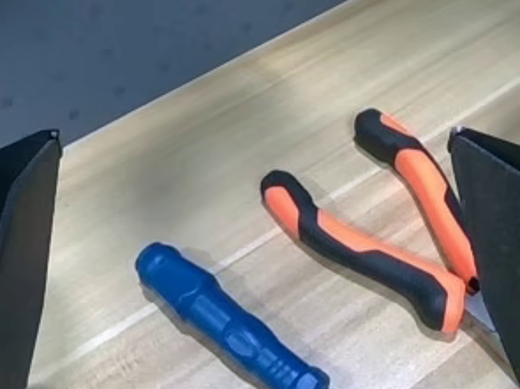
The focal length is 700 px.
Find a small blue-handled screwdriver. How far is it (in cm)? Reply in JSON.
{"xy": [185, 284], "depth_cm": 26.1}
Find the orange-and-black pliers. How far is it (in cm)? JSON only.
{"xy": [439, 293], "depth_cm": 25.5}
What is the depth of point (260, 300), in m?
0.276
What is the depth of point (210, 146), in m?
0.328
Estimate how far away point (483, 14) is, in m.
0.379
